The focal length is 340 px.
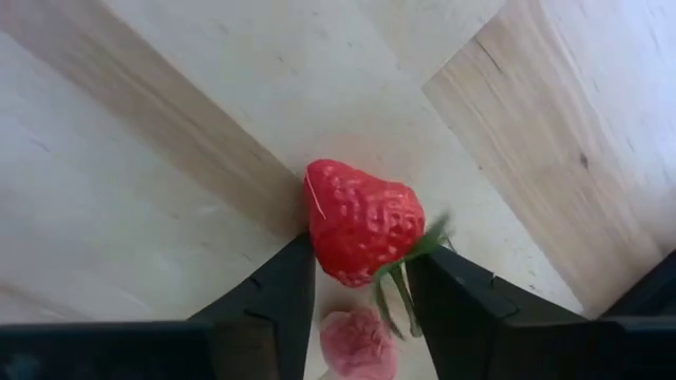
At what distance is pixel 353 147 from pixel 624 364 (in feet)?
0.258

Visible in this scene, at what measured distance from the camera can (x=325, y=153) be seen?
0.336ft

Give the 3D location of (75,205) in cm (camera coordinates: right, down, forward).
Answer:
(-6.9, 0.4, 9.0)

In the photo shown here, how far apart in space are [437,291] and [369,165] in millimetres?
43

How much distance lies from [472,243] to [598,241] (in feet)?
0.211

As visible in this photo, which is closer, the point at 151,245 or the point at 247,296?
the point at 247,296

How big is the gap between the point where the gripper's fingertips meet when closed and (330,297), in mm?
26

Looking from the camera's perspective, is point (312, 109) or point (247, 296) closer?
point (247, 296)

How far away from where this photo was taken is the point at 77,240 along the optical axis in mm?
93

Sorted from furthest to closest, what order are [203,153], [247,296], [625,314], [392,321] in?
[625,314]
[392,321]
[203,153]
[247,296]

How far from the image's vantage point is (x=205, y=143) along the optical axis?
93 millimetres

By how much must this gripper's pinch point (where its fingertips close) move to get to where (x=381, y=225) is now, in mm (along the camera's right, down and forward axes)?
(1, -9, -22)

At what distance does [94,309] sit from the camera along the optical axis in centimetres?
10.1

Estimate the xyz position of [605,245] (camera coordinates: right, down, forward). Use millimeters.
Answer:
(118, 25, 150)

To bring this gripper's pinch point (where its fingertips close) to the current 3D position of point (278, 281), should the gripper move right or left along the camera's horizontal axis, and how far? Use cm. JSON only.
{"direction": "left", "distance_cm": 2.3}

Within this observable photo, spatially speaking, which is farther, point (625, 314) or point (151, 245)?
point (625, 314)

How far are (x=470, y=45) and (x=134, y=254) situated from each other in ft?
0.380

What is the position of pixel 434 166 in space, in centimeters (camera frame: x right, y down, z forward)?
(3.2, -0.8, 11.3)

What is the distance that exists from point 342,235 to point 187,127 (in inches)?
1.95

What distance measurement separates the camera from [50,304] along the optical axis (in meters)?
0.097

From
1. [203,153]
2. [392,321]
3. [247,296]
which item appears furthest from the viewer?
[392,321]

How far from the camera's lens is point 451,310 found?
0.076 meters

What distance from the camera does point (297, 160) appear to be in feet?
0.331

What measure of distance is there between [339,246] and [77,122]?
7.1 centimetres

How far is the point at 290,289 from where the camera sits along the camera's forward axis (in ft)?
0.226

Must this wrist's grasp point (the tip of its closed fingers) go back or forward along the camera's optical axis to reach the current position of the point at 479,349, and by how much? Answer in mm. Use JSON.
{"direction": "back", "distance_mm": 44}

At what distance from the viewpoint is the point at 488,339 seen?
62mm
